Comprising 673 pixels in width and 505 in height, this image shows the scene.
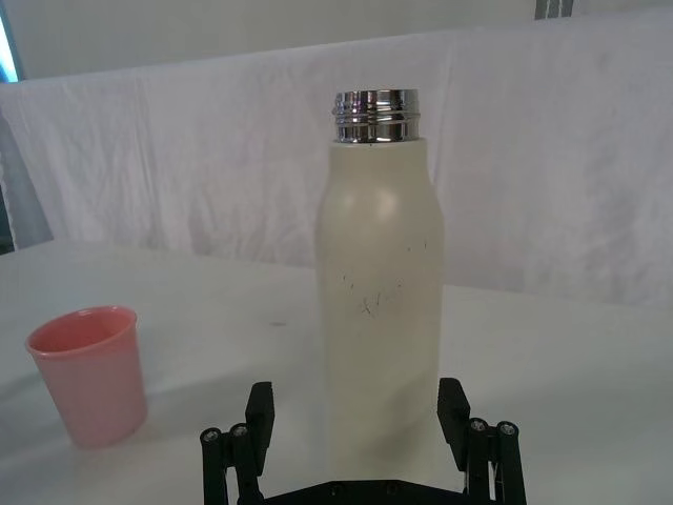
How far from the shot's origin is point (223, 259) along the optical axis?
69.1 cm

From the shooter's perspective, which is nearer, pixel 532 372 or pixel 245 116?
pixel 532 372

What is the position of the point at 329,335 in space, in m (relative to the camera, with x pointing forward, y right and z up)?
(0.196, -0.006, -0.036)

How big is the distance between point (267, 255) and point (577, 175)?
1.534ft

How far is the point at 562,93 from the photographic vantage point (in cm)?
46.5

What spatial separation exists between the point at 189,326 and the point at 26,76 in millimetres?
1085

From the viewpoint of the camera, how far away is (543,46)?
0.457m

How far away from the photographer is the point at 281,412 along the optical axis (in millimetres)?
316

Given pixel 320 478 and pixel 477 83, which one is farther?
pixel 477 83

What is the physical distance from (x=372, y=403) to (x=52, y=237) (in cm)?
100.8

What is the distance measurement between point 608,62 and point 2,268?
0.938 metres

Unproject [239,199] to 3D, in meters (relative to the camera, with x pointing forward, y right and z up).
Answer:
(0.689, -0.170, 0.100)

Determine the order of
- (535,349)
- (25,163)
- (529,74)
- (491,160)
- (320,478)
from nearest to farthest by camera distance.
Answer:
(320,478) < (535,349) < (529,74) < (491,160) < (25,163)

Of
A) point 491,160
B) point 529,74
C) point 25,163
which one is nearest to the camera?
point 529,74

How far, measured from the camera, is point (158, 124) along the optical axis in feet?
2.327

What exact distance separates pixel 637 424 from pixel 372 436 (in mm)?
209

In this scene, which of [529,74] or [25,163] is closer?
[529,74]

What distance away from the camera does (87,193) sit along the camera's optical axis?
827 millimetres

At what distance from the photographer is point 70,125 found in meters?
0.788

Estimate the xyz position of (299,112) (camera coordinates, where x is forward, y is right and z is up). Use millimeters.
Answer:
(598, -61, 213)

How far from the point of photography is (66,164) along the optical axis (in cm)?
82.6

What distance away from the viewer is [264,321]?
0.464 metres

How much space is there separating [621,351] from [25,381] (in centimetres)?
53.8
